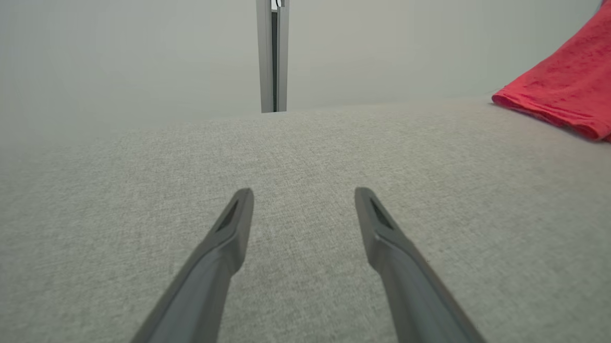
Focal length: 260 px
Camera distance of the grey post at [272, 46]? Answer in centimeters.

It's roughly 56.2 cm from the lens.

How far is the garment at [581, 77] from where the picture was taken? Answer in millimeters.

326 mm from the camera.

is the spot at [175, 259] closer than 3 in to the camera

no

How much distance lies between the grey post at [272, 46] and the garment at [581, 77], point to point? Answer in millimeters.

Looks like 532 mm.

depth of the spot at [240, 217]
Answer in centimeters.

It's 8.7 cm away.

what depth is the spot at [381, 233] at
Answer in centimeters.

Looks like 7.9 cm.

